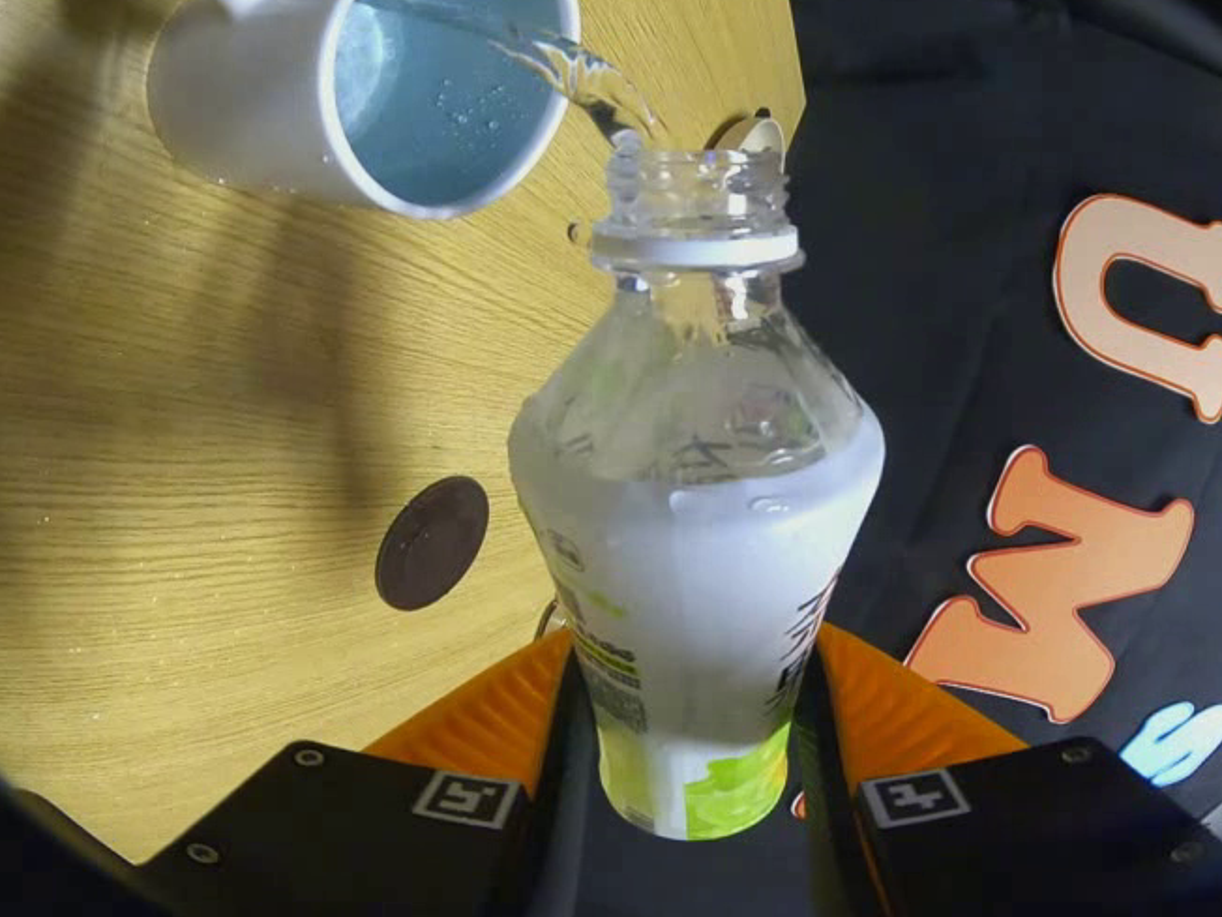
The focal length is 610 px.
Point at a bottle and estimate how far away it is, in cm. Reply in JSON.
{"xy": [690, 516], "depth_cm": 7.5}
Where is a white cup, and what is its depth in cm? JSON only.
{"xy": [364, 66], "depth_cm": 15.2}
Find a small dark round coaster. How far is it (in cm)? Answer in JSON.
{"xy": [430, 542], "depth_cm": 35.2}
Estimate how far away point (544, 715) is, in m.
0.096
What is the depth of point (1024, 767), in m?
0.063
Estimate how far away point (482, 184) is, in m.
0.137
